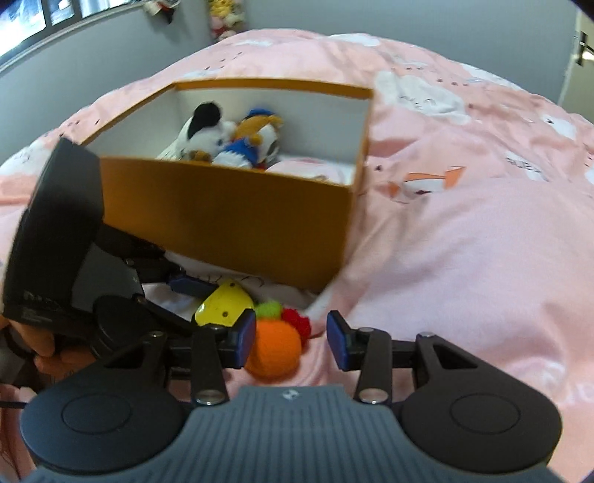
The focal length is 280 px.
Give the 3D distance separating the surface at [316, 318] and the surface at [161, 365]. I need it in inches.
4.8

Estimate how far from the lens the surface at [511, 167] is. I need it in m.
0.256

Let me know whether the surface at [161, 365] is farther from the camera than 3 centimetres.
Yes.

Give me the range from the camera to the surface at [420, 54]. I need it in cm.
67.1

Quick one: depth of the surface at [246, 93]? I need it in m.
0.301

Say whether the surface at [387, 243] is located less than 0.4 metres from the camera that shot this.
Yes.

